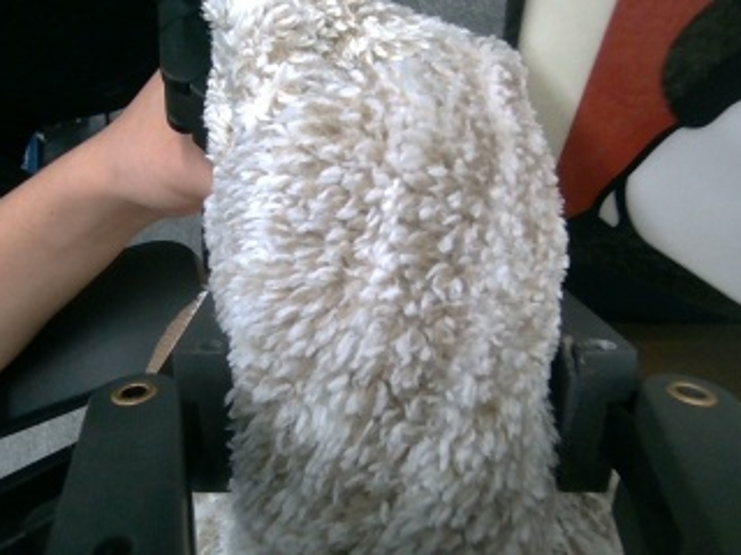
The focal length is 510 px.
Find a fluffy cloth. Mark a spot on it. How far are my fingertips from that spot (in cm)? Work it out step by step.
Where the fingertips would meet: pixel (379, 306), depth ≈ 11.2 cm
Fluffy cloth: pixel (385, 227), depth ≈ 6.9 cm
Forward = object depth − fingertip depth = 6.9 − 11.2 = -4.3 cm
Right of the fingertips ≈ -0.2 cm
Down from the fingertips ≈ -1.3 cm
Distance = √(forward² + right² + down²) = √((-4.3)² + (-0.2)² + (-1.3)²) = 4.5 cm
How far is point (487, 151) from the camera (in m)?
0.07
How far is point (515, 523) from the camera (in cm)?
6.9
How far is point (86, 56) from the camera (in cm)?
106.2
